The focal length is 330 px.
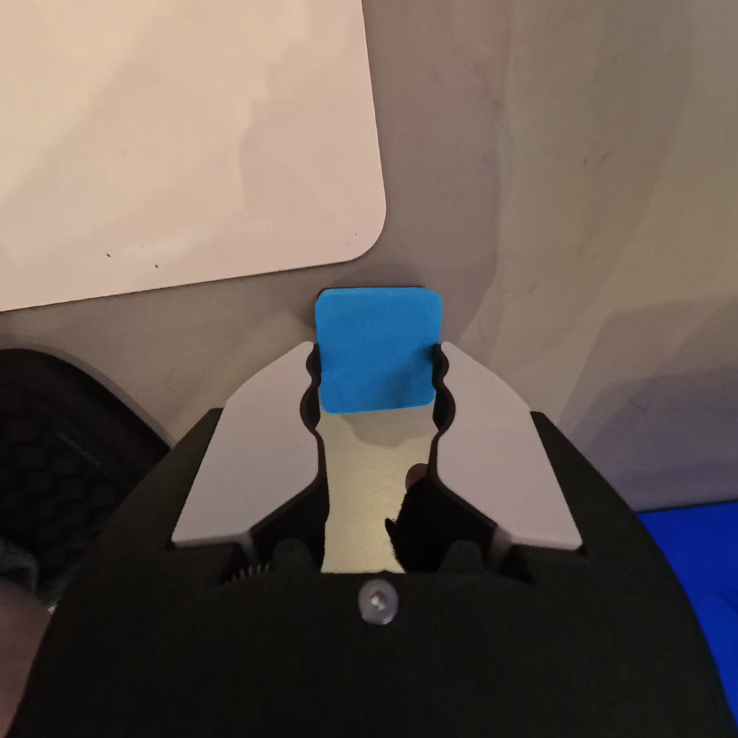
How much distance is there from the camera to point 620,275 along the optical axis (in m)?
0.143

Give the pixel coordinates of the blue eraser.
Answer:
(377,351)

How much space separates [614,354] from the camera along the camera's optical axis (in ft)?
0.516

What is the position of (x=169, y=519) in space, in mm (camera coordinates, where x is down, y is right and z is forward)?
(28, -38, 66)

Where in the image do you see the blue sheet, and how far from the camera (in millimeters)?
(714,596), 140 millimeters

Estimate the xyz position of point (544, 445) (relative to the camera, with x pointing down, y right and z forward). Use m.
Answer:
(0.018, 0.044, 0.081)

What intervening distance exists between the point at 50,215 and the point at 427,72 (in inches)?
6.23

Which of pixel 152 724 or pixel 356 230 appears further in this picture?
pixel 356 230

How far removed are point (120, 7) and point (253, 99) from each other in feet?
0.159

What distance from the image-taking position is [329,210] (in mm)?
137

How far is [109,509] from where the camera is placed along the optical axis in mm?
176

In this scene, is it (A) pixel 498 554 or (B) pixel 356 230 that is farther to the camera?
(B) pixel 356 230

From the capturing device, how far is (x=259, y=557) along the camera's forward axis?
0.066 metres

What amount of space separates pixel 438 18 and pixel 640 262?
124 millimetres

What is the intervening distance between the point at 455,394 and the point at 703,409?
16.3 centimetres

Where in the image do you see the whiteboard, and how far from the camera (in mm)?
[153, 120], 128 mm

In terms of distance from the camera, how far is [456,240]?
141 millimetres

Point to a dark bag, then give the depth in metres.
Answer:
[45, 423], 0.160 metres

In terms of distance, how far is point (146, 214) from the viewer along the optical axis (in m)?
0.140

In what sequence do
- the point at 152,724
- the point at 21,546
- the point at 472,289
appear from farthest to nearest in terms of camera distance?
the point at 21,546 > the point at 472,289 > the point at 152,724

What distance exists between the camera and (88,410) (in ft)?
0.539
